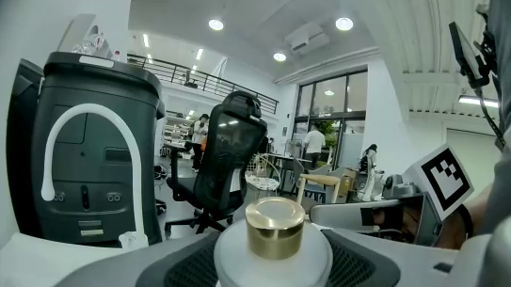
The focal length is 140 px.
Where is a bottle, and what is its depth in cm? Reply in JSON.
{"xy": [273, 261], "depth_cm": 6.2}
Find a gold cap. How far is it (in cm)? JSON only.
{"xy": [276, 219], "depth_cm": 6.3}
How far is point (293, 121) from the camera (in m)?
6.491
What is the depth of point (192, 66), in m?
4.326
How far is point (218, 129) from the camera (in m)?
0.739
